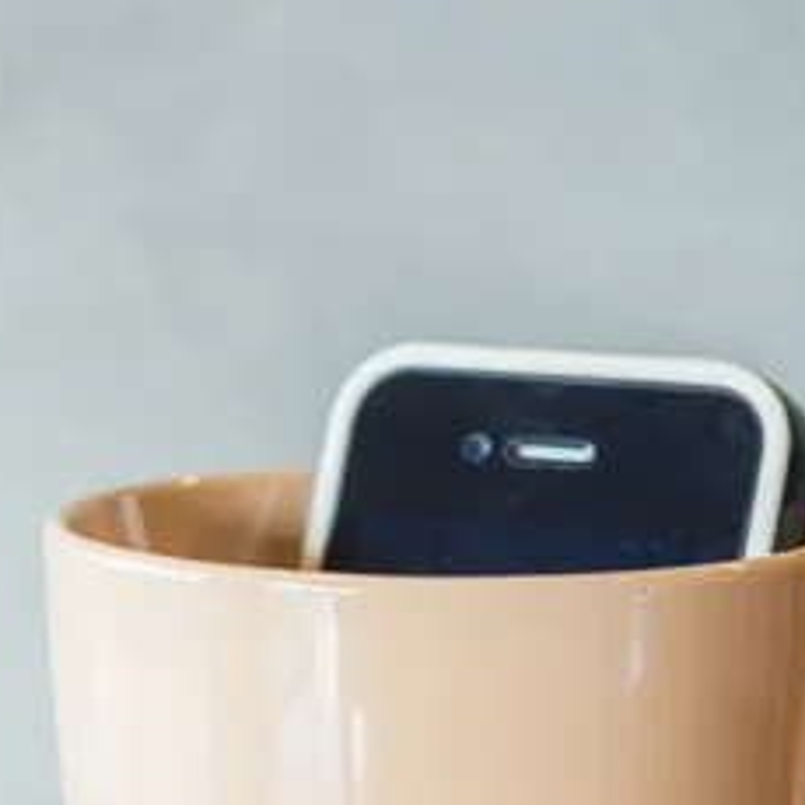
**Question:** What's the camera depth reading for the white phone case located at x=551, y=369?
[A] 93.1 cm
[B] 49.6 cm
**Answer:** [B] 49.6 cm

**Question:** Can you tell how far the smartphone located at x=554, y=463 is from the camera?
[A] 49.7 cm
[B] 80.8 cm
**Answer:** [A] 49.7 cm

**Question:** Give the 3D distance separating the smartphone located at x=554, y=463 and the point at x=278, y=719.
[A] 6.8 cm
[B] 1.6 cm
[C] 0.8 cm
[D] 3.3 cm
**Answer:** [A] 6.8 cm

